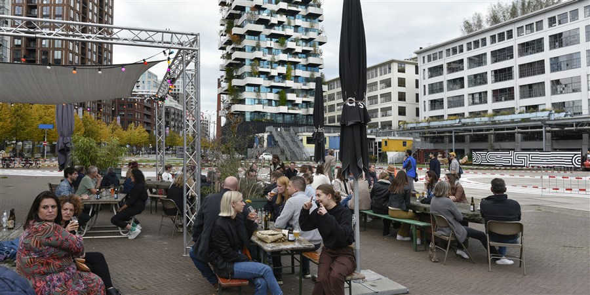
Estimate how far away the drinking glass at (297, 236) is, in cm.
521.5
